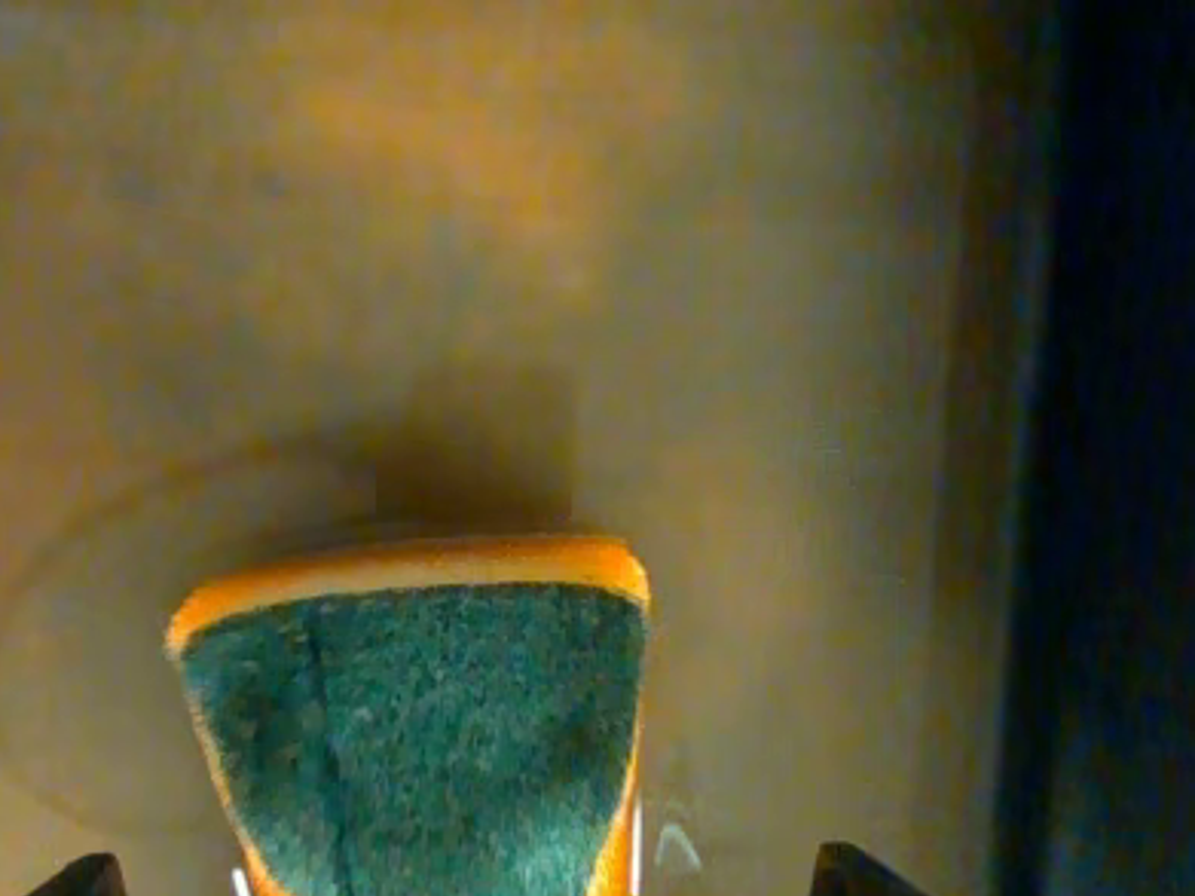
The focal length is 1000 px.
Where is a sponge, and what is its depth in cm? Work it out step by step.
Position in the image: (408, 674)
Opposite edges: (239, 835), (627, 817)
Apparent size = √((627 - 239)² + (835 - 817)²) = 388 px
Real size ≈ 4.4 cm
Depth = focal length × real size / apparent size = 1000 × 4.4 / 388 = 11.3 cm
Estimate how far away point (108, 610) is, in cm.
13.9
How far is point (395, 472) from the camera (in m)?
0.137
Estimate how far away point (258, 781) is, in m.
0.111
